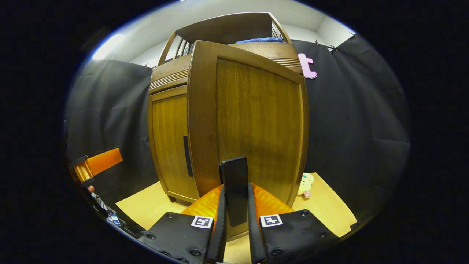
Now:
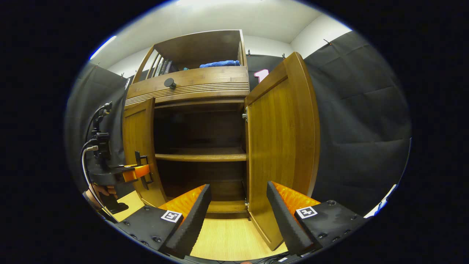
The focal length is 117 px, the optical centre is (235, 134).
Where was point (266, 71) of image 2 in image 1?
[303, 54]
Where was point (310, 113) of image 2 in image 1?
moved
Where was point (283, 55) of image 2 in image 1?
[315, 41]
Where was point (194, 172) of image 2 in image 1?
hidden
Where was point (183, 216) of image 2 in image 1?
on the gripper
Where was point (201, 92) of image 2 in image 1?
hidden
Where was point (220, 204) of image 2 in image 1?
hidden
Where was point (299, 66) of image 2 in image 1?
moved
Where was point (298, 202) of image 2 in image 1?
on the gripper
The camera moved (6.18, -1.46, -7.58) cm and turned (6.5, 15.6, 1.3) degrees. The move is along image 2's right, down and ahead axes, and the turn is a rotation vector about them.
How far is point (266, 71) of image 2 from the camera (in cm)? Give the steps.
Same point in image 1: (303, 54)
Lens distortion: too large to triangulate
Depth by eye ≈ 95.6 cm
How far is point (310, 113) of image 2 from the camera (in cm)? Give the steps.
Same point in image 1: it moved, so can't triangulate
Depth by eye ≈ 10.7 cm
